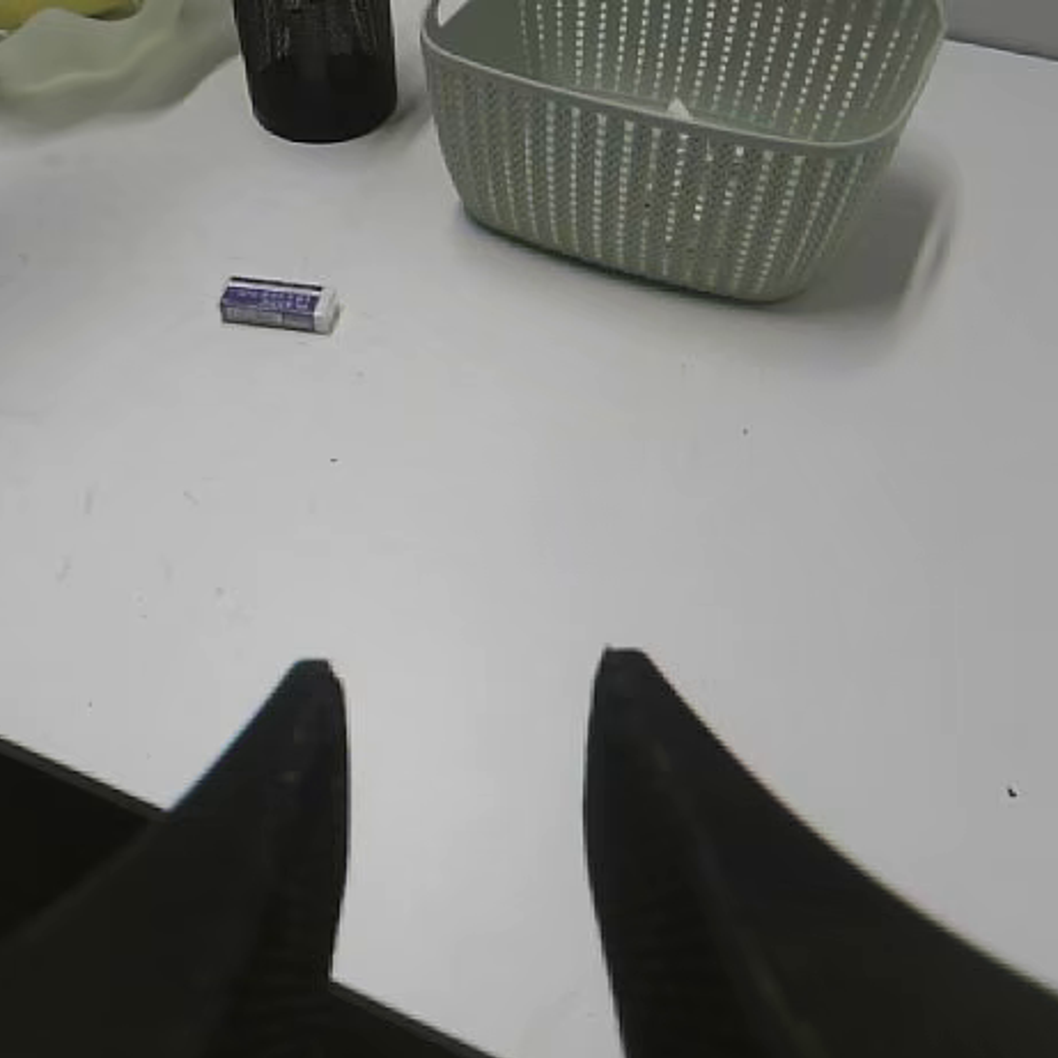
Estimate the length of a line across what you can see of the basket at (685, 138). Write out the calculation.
True size ~ 19.0 cm
Edges: (441, 152), (893, 152)
Apparent size = 893 - 441 = 452 px
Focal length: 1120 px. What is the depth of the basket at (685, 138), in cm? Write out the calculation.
Distance from the camera = focal length * true size / apparent size = 1120 * 19.0 / 452 = 47.1 cm
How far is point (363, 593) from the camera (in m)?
0.403
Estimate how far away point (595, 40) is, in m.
0.573
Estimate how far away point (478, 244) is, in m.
0.526
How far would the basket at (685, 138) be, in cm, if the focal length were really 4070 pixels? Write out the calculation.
Distance from the camera = focal length * true size / apparent size = 4070 * 19.0 / 452 = 171.1 cm
